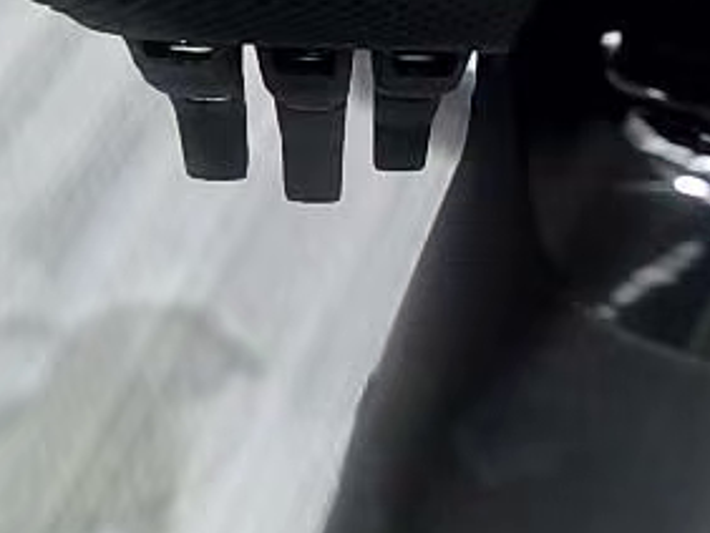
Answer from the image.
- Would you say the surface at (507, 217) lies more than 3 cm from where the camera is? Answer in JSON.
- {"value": true}
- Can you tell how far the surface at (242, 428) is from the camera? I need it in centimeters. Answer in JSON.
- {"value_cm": 59.2}
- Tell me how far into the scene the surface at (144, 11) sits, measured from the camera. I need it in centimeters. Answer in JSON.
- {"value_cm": 7.1}
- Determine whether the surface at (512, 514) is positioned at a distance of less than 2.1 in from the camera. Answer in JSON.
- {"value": false}
